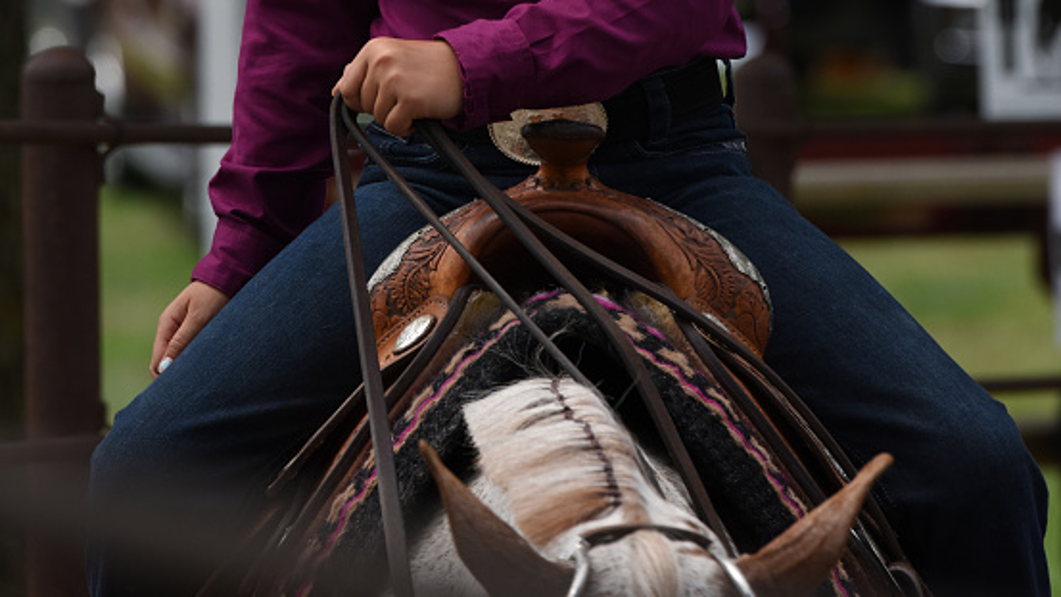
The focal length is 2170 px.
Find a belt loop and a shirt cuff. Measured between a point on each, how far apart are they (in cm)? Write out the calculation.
Belt loop: pixel (657, 108), depth ≈ 174.5 cm
Shirt cuff: pixel (492, 70), depth ≈ 154.3 cm
Offset across the image ≈ 13.0 cm
Depth offset = 174.5 − 154.3 = 20.2 cm
Straight-line distance = √(offset across the image² + depth offset²) = √(13.0² + 20.2²) = 24.0 cm
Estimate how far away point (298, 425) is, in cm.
173.0
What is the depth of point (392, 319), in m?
1.607
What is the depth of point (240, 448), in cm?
172.2
